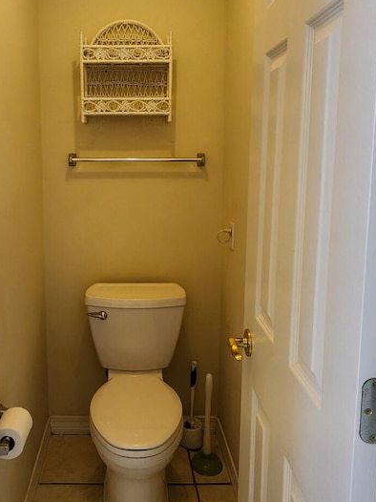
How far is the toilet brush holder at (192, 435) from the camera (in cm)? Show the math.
Endpoints: (191, 419), (191, 451)
True span: about 15.5 cm
Span in pixels = 451 - 419 = 32 px
Focal length: about 430 px
Distance from the camera = focal length * true span / span in pixels = 430 * 15.5 / 32 = 208.3 cm
